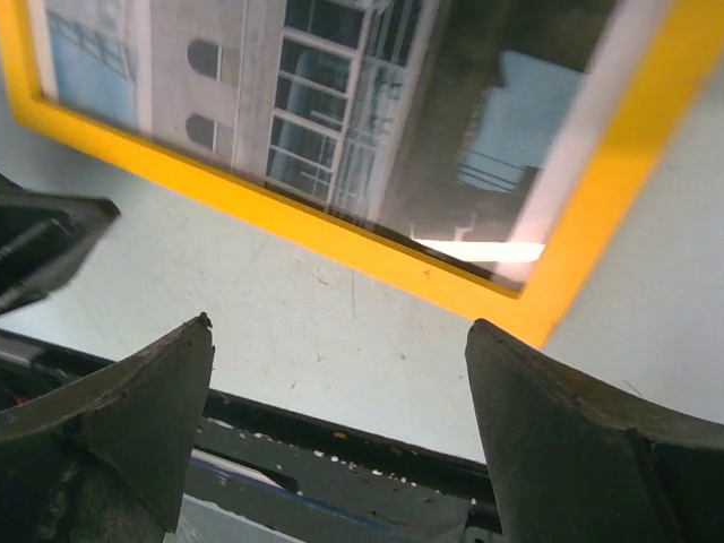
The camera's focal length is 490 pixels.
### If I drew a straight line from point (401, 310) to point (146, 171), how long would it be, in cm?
17.1 cm.

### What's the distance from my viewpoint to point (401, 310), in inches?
10.7 in.

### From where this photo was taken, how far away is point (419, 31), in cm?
20.0 cm.

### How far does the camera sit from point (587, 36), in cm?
17.9 cm.

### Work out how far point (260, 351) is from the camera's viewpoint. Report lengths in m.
0.336 m.

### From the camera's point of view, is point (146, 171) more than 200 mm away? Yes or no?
Yes.

